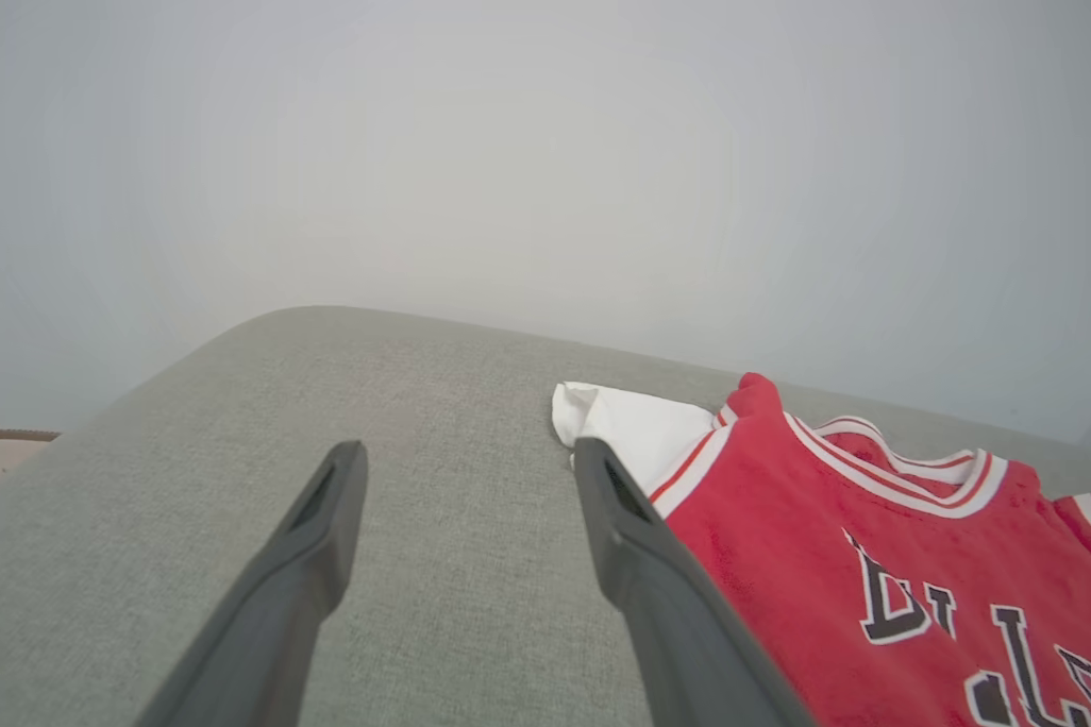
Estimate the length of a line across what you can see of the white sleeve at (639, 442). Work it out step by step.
Actual span ≈ 8.6 cm
Edge pixels: (553, 423), (689, 453)
Span in pixels = sqrt((689 - 553)^2 + (453 - 423)^2) = 139 px
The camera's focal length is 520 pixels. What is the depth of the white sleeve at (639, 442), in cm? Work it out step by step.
Distance from the camera = focal length * actual span / span in pixels = 520 * 8.6 / 139 = 32.2 cm
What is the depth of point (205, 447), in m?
0.319
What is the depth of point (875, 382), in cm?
61.9
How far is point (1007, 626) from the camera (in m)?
0.235
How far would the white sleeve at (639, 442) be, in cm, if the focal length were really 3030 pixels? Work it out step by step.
Distance from the camera = focal length * actual span / span in pixels = 3030 * 8.6 / 139 = 187.5 cm
